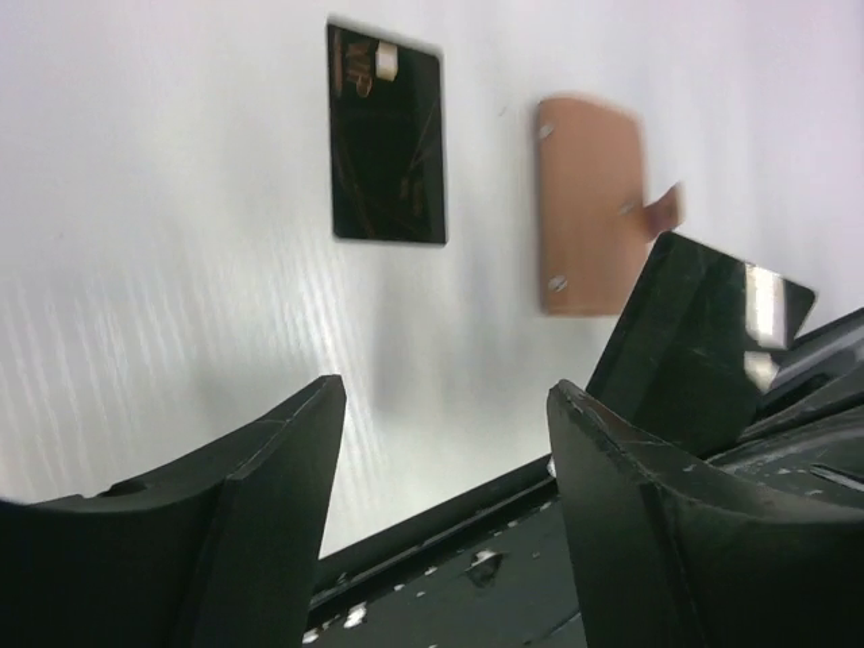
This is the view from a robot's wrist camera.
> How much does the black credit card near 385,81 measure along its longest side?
about 0.084 m
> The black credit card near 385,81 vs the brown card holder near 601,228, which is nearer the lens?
the black credit card
